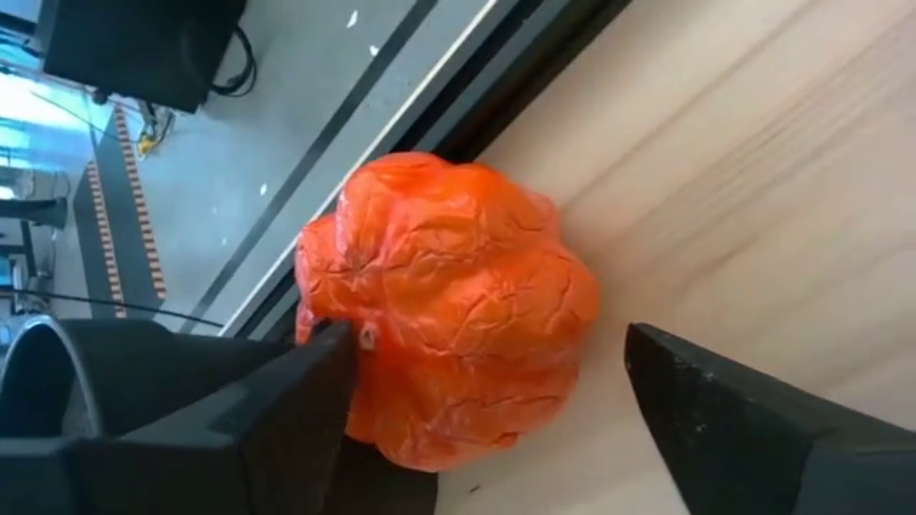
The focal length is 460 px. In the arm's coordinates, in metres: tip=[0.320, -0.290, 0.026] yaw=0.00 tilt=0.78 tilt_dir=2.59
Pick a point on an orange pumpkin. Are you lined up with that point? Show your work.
Orange pumpkin: at (437, 262)
Where the gripper would land if it went straight down: (498, 339)
Offset right in the picture ≈ -0.002 m
Offset up in the picture ≈ 0.018 m
Picture right, in the arm's axes = (cos(yaw), sin(yaw)) = (cos(0.00), sin(0.00)) = (1.000, 0.000)
Picture up, in the arm's axes = (-sin(yaw), cos(yaw)) = (0.000, 1.000)
Move = offset right × picture right + offset up × picture up = -0.002 × (1.000, 0.000) + 0.018 × (0.000, 1.000) = (-0.002, 0.018) m
New position = tip + move = (0.320, -0.290) + (-0.002, 0.018) = (0.318, -0.272) m
Length of the move = √((-0.002)² + 0.018²) = 0.018 m
Lined up (within 0.02 m)? 0.018 < 0.02, so yes
